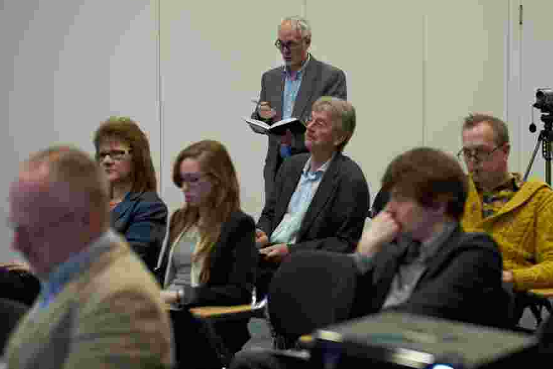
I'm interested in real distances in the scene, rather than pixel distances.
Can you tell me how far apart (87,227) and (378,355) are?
622 millimetres

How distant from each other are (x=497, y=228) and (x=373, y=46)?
332 centimetres

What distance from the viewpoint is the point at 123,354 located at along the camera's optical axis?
1506 mm

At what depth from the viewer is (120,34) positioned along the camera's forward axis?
6.92 m

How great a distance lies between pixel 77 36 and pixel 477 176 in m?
4.72

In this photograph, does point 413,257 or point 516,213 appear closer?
point 413,257

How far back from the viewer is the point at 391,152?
6324mm

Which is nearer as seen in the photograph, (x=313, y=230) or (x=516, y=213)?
(x=516, y=213)

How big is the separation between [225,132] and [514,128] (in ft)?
7.60

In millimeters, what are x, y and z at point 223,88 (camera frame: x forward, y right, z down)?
(6673, -437, -792)

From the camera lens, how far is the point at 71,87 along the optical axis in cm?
710

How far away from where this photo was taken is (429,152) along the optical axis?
7.30 feet

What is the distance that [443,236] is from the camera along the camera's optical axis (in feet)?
7.27

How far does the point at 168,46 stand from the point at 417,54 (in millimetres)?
2088

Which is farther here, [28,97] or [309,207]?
[28,97]

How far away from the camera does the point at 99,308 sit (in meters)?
1.52

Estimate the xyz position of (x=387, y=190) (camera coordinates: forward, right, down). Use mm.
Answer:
(2313, 320, 16)

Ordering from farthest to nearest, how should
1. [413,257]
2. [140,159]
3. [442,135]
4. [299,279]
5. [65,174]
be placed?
[442,135], [140,159], [299,279], [413,257], [65,174]

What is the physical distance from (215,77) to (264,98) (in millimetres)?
1517

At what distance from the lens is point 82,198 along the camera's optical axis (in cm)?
159

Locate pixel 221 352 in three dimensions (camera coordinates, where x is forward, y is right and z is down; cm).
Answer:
(284, -20, 59)

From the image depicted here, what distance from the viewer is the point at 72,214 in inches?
62.4

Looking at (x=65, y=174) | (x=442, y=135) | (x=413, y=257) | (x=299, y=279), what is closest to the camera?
(x=65, y=174)
